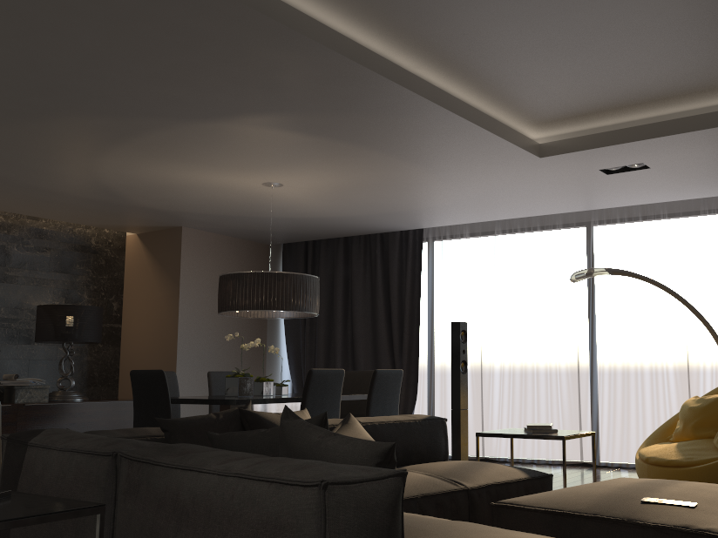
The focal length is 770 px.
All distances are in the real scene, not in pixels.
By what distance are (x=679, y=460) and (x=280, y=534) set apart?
356 centimetres

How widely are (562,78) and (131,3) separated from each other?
2427 millimetres

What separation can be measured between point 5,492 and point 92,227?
6717mm

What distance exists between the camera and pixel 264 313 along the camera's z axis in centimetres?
639

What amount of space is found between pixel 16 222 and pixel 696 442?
6708 millimetres

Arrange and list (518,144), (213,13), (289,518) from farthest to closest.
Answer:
(518,144)
(213,13)
(289,518)

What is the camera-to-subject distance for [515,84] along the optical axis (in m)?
4.65

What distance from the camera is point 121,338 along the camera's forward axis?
351 inches

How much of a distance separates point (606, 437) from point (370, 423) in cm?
395

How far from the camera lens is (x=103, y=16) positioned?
360cm

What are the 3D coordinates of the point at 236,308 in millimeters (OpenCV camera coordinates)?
(-926, 306, 6078)

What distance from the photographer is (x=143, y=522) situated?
2.29 m

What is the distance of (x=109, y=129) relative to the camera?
5.22 meters

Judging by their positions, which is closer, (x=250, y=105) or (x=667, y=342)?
(x=250, y=105)

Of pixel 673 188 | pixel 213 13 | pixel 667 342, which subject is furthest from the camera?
pixel 667 342

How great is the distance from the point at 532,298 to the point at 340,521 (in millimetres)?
6538

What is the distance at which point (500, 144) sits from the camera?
5227mm

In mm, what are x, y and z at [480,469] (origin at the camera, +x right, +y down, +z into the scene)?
(624, 1038, 3902)

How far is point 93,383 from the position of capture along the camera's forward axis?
8633 mm

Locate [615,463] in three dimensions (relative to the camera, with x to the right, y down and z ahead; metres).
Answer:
(2.50, 1.91, 7.24)

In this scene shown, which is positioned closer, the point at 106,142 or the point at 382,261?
the point at 106,142

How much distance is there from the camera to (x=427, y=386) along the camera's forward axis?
854 cm

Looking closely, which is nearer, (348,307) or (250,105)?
(250,105)
